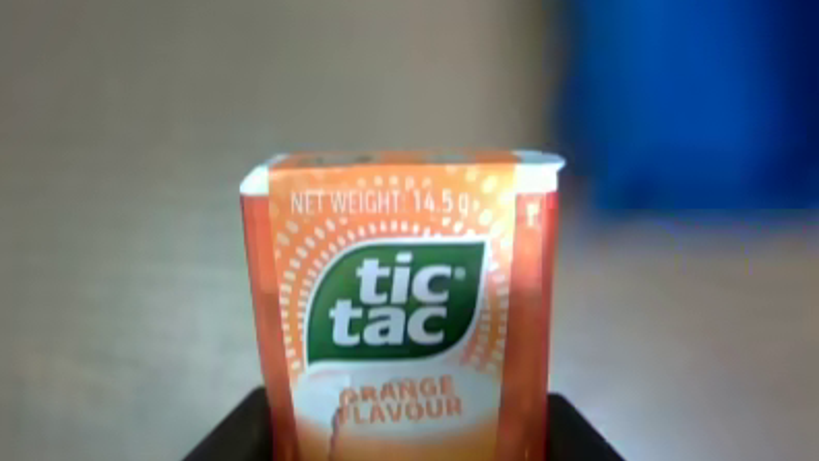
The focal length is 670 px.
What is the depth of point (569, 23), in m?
0.273
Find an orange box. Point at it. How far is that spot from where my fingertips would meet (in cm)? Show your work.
Where the fingertips would meet: at (396, 433), depth ≈ 9.6 cm
Orange box: at (400, 352), depth ≈ 7.9 cm
Ahead = object depth - fingertip depth = 7.9 - 9.6 = -1.7 cm
Right of the fingertips ≈ 0.0 cm
Down from the fingertips ≈ -1.6 cm
Distance = √(ahead² + right² + down²) = √((-1.7)² + 0.0² + (-1.6)²) = 2.3 cm
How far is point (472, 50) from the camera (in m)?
0.272
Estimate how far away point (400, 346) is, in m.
0.079
